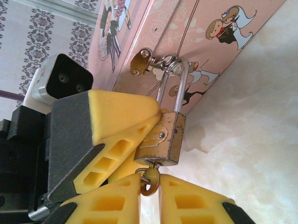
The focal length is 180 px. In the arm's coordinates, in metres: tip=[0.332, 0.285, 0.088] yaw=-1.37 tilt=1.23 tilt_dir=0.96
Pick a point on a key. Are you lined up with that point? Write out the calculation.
Key: at (149, 180)
Going straight down, the gripper lands at: (248, 179)
Error right in the image ≈ 0.003 m
Error up in the image ≈ 0.001 m
Image right, in the arm's axes = (cos(yaw), sin(yaw)) = (cos(-1.37), sin(-1.37)) = (0.199, -0.980)
Image up, in the arm's axes = (-sin(yaw), cos(yaw)) = (0.980, 0.199)
Move = error right · image right + error up · image up = 0.003 · (0.199, -0.980) + 0.001 · (0.980, 0.199) = (0.002, -0.003) m
Goal = tip + move = (0.332, 0.285) + (0.002, -0.003) = (0.334, 0.282) m
Length of the move = √(0.002² + (-0.003)²) = 0.004 m
Lined up (within 0.02 m)? 0.004 < 0.02, so yes
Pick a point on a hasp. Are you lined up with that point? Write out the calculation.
Hasp: at (149, 60)
Going straight down, the gripper lands at: (248, 179)
Error right in the image ≈ -0.007 m
Error up in the image ≈ 0.077 m
Image right, in the arm's axes = (cos(yaw), sin(yaw)) = (cos(-1.37), sin(-1.37)) = (0.199, -0.980)
Image up, in the arm's axes = (-sin(yaw), cos(yaw)) = (0.980, 0.199)
Move = error right · image right + error up · image up = -0.007 · (0.199, -0.980) + 0.077 · (0.980, 0.199) = (0.074, 0.022) m
Goal = tip + move = (0.332, 0.285) + (0.074, 0.022) = (0.406, 0.307) m
Length of the move = √(0.074² + 0.022²) = 0.077 m
Lined up (within 0.02 m)? 0.077 ≥ 0.02, so no
